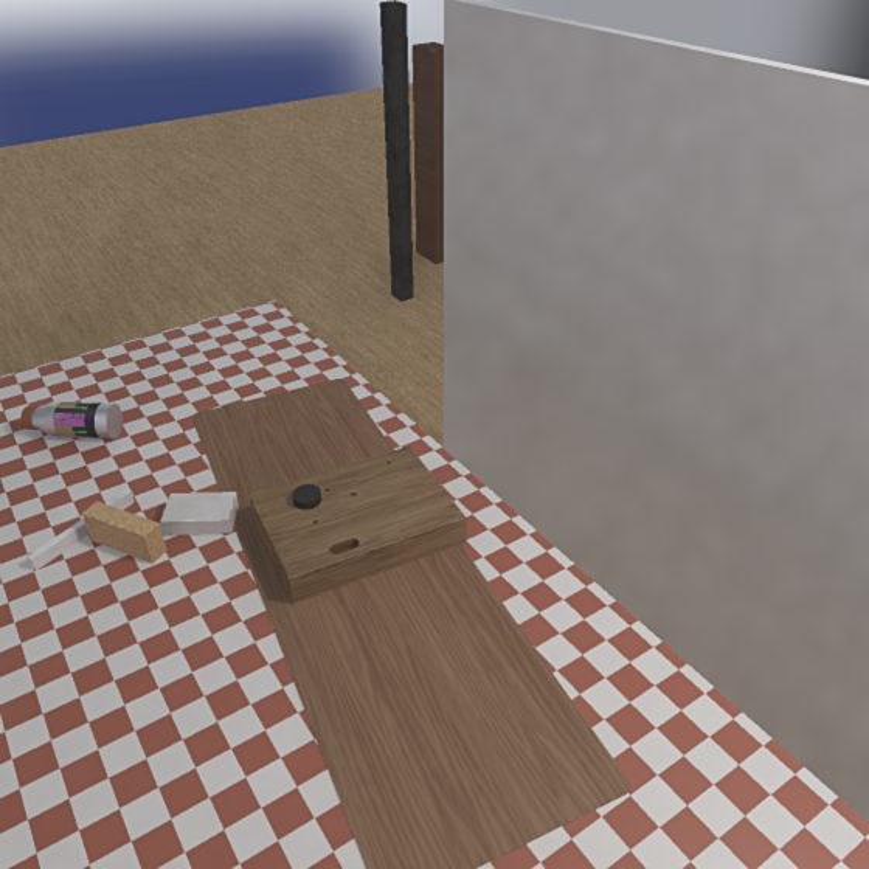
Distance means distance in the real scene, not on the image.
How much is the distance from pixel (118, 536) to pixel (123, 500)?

77 millimetres

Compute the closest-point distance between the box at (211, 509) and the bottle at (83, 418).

161 millimetres

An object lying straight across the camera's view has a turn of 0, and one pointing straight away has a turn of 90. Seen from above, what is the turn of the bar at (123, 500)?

57 deg

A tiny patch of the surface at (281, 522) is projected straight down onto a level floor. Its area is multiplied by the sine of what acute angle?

90 deg

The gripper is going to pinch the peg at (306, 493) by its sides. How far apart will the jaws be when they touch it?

31 millimetres

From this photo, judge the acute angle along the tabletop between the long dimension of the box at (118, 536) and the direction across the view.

25 deg

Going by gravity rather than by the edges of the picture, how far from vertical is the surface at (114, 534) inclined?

1 deg

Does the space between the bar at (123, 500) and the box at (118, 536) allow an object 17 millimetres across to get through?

No

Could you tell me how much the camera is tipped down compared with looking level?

36 deg

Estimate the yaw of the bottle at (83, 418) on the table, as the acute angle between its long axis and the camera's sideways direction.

4 deg

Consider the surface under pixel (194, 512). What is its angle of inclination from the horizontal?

2 deg

